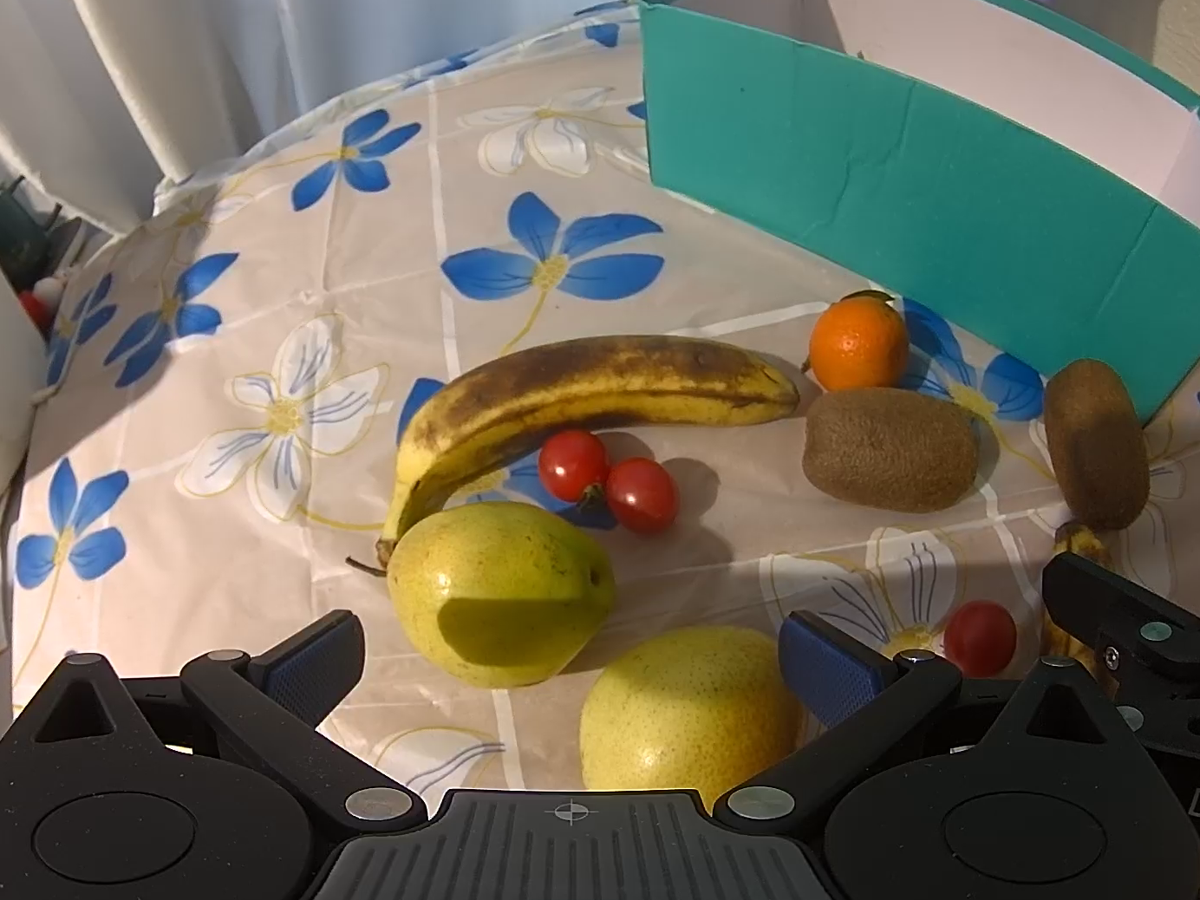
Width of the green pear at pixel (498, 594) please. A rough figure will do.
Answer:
6 cm
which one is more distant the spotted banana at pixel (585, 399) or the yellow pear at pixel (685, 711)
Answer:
the spotted banana
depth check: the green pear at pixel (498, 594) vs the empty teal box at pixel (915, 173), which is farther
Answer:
the empty teal box
